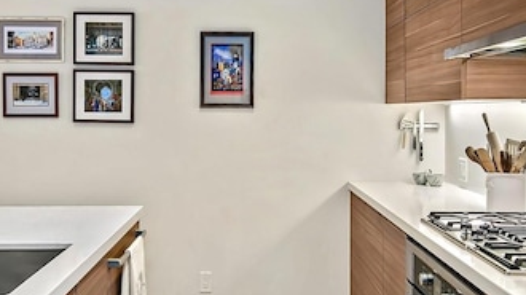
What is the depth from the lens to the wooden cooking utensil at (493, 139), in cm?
263.7
